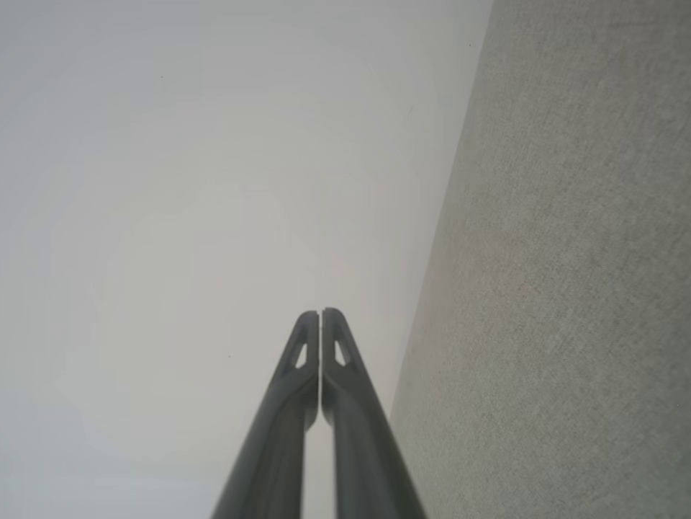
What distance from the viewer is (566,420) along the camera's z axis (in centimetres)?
19.7

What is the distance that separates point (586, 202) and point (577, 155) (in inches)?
1.05

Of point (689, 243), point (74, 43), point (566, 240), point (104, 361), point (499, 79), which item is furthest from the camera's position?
point (104, 361)

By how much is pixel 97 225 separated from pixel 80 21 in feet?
0.893

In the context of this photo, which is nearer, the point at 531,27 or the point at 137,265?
the point at 531,27

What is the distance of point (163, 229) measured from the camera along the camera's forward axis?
0.528 meters

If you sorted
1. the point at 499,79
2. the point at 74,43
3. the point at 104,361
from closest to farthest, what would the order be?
1. the point at 499,79
2. the point at 74,43
3. the point at 104,361

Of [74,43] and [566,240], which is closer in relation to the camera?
[566,240]

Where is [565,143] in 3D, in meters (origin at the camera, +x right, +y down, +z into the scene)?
(0.122, -0.064, 0.207)

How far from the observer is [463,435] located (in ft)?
1.055

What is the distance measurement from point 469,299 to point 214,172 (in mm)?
383

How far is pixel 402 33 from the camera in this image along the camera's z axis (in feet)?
1.547

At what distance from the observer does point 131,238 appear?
0.526 meters

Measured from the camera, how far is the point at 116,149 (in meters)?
0.474

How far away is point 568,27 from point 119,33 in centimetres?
49.0

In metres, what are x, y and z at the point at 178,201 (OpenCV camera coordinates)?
(-0.250, -0.087, 0.513)

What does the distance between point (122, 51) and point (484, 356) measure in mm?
541

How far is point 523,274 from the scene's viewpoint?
0.239m

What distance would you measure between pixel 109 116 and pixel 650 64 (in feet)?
1.814

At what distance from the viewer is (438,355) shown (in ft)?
1.325

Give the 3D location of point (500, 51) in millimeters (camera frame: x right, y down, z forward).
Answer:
(126, -169, 298)

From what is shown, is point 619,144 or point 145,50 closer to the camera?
point 619,144

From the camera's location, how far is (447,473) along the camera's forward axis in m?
0.354
